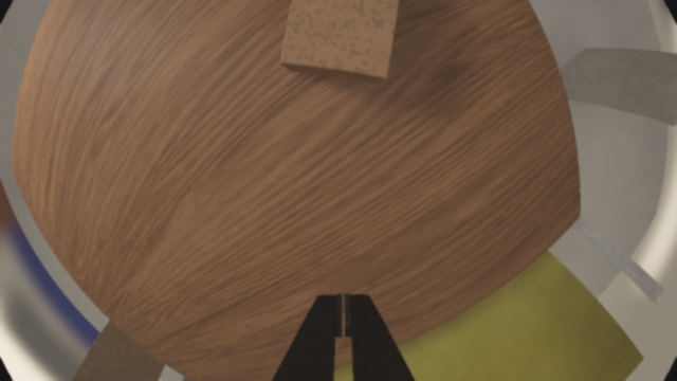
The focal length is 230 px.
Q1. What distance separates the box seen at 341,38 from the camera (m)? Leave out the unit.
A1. 0.10

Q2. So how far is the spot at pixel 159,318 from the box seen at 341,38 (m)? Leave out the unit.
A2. 0.41

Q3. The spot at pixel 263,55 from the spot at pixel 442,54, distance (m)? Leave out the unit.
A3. 0.12

